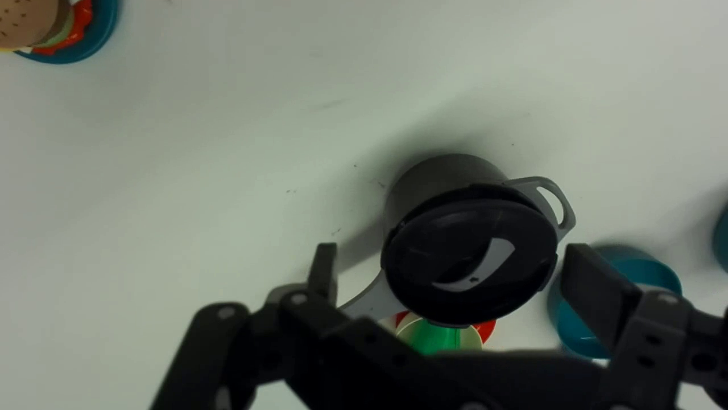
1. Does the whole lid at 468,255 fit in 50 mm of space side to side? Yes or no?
No.
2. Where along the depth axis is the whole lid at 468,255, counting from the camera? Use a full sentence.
The whole lid at 468,255 is at a depth of 273 mm.
